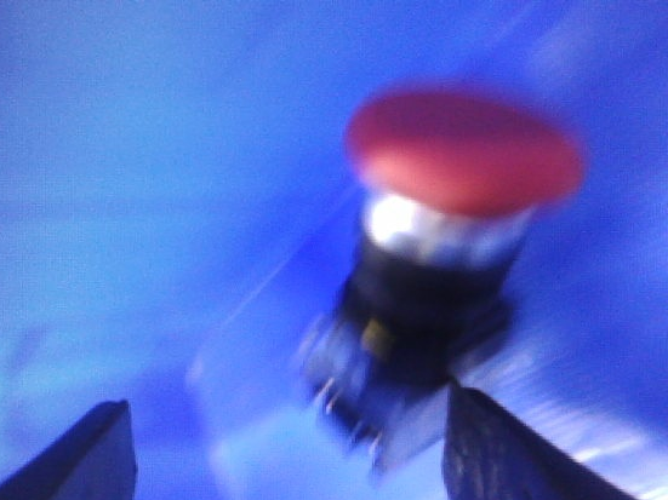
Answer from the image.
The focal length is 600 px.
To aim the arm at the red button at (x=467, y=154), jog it 3 centimeters right and 5 centimeters up.
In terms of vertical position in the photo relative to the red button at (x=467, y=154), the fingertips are further down.
